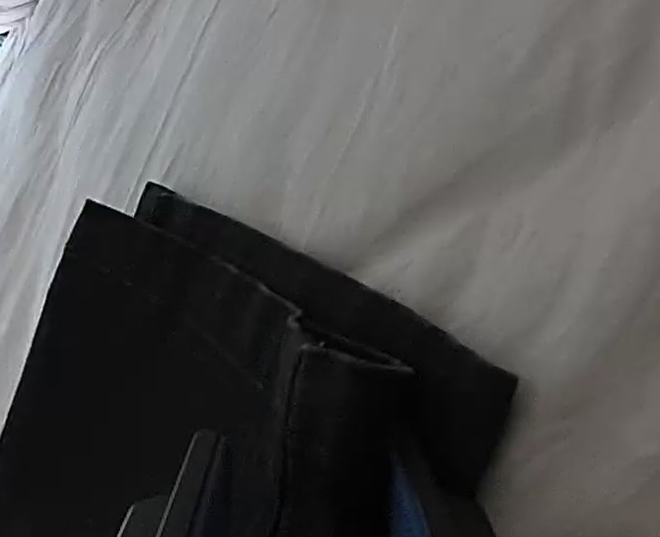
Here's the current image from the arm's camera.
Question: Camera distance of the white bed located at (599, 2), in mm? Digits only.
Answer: 134

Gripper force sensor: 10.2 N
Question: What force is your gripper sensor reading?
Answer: 10.2 N

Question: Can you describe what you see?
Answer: I see a piece of black clothing, which looks like trouser legs, lying on a wrinkled whitish sheet, with parts of my gripper at the bottom edge.

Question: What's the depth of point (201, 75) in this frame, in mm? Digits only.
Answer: 287

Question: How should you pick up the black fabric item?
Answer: Pinch a fold and lift gently.

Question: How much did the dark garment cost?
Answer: I can't tell its price from a photo.

